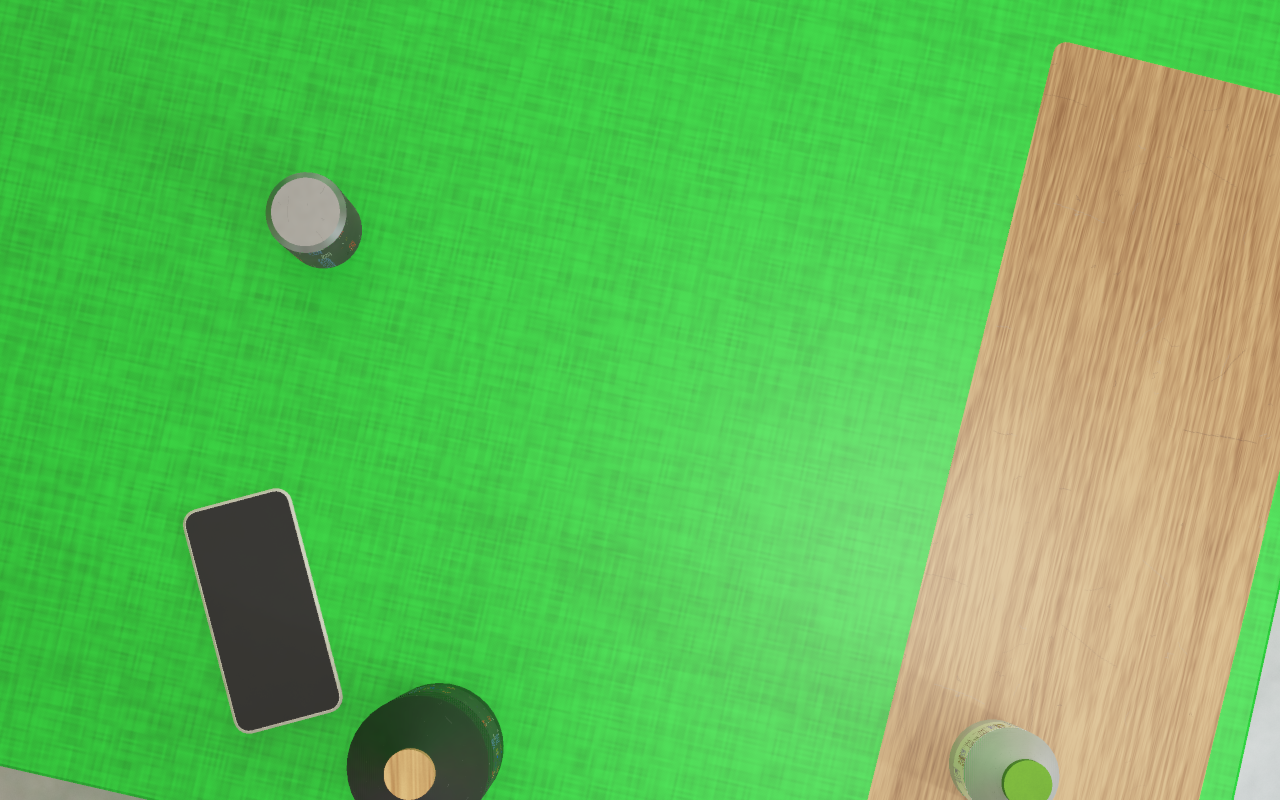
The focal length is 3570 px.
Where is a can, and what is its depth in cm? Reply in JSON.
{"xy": [313, 220], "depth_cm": 232.7}
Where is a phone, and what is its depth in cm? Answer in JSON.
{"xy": [262, 610], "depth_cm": 244.2}
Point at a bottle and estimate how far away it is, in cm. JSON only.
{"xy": [1002, 763], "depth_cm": 225.8}
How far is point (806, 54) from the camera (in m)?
2.466
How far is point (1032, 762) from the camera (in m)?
2.214
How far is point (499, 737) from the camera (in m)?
2.397
